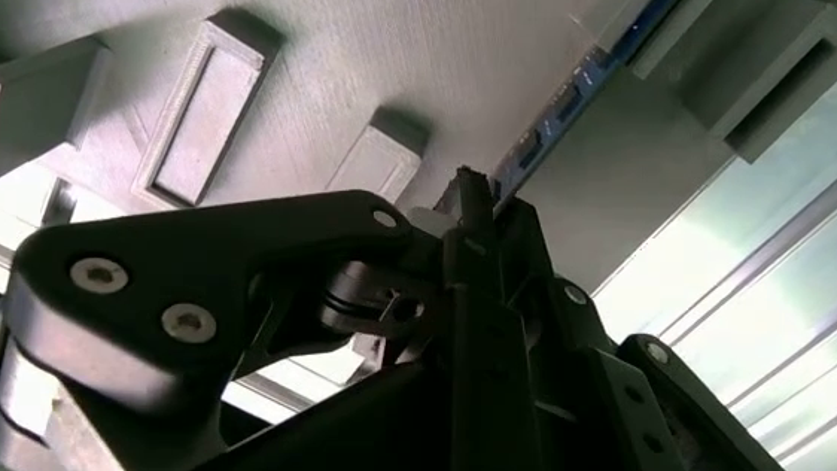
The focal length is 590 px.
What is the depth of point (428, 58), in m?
0.156
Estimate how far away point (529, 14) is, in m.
0.149
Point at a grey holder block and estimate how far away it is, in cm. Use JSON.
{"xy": [231, 54], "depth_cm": 14.6}
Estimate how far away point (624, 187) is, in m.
0.174
